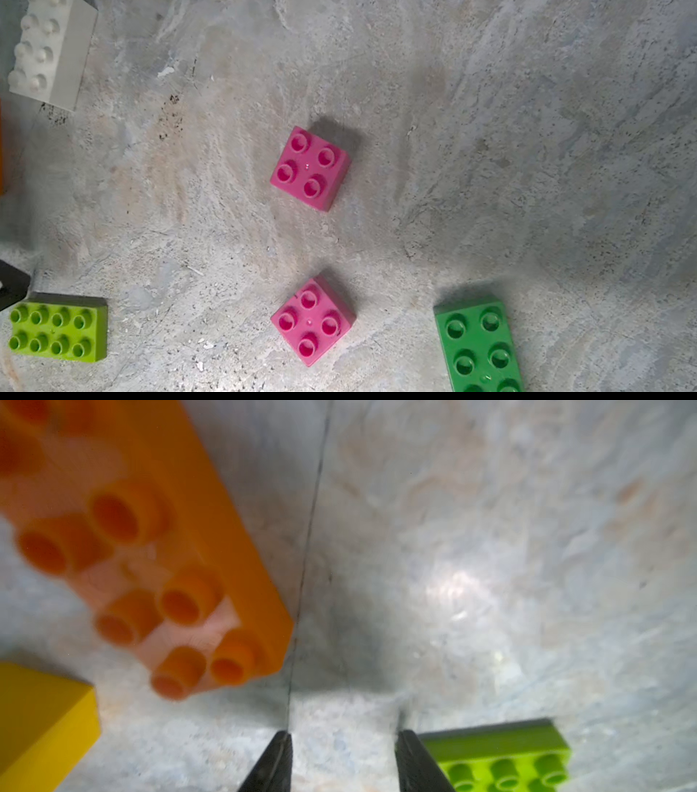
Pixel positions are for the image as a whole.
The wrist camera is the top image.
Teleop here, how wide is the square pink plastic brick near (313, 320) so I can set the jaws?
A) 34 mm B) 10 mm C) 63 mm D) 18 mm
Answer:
A
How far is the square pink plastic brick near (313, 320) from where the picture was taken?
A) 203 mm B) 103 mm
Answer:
A
